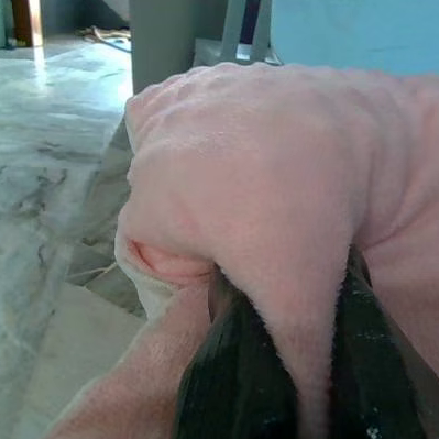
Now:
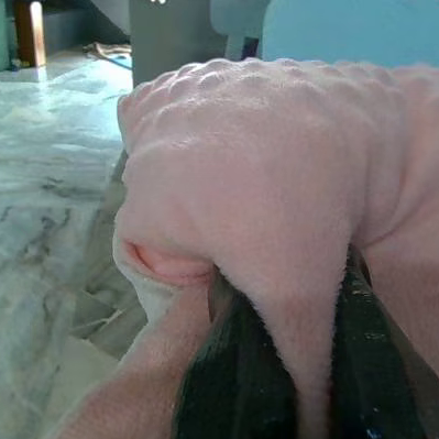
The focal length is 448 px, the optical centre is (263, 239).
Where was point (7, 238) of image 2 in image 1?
[0, 193]
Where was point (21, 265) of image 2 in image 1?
[15, 218]
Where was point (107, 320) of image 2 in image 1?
[105, 269]
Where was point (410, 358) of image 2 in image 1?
on the gripper
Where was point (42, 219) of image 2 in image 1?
[37, 178]
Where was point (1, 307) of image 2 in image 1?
out of view
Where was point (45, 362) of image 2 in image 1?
[39, 306]
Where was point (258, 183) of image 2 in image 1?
moved
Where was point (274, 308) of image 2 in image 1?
moved
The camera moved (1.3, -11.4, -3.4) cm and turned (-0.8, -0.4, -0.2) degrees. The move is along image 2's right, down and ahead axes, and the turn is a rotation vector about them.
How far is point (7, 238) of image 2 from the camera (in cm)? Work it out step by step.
Same point in image 1: (0, 193)
Lens distortion: small
With the camera's turn undone = (0, 193) rotated by (0.8, 0.4, 0.2) degrees = (4, 186)
Disparity in y = 186 - 238 = -52 px
Pixels from centre = 186 - 239 = -53 px
Depth = (focal length × move down - pixels from centre × move ahead) / disparity = (448 × (-11.4) - (-53) × (-3.4)) / (-52) = (-5107.2 - 180.2) / (-52) = -5287.4 / (-52) = 101.7 cm
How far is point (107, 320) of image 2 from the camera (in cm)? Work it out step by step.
Same point in image 1: (105, 269)
Lens distortion: small
With the camera's turn undone = (105, 269) rotated by (0.8, 0.4, 0.2) degrees = (109, 262)
Disparity in y = 262 - 320 = -58 px
Pixels from centre = 262 - 239 = 23 px
Depth = (focal length × move down - pixels from centre × move ahead) / disparity = (448 × (-11.4) - 23 × (-3.4)) / (-58) = (-5107.2 - (-78.2)) / (-58) = -5029 / (-58) = 86.7 cm
